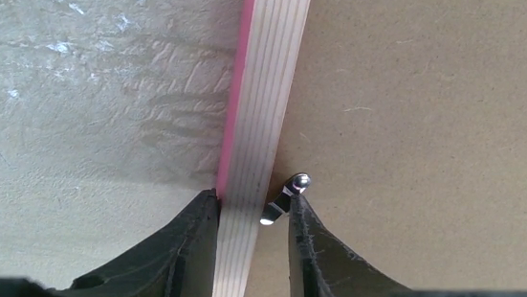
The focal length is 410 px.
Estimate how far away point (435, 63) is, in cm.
13.3
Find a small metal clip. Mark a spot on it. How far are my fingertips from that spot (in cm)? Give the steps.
Where the fingertips would meet: pixel (254, 200), depth: about 14.8 cm
Small metal clip: pixel (276, 208), depth: about 15.1 cm
Ahead = object depth - fingertip depth = 15.1 - 14.8 = 0.3 cm
Right of the fingertips: about 0.8 cm
Down from the fingertips: about 0.3 cm
Total distance = sqrt(ahead^2 + right^2 + down^2) = sqrt(0.3^2 + 0.8^2 + 0.3^2) = 0.9 cm
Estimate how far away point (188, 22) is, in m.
0.121
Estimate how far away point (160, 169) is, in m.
0.147
